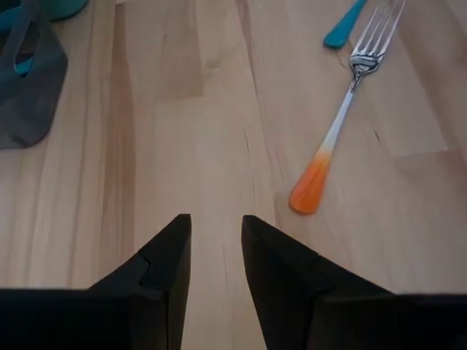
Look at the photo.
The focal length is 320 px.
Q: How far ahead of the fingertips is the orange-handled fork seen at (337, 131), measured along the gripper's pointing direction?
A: 15.4 centimeters more.
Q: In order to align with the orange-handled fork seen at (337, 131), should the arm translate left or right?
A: From what I can see, right.
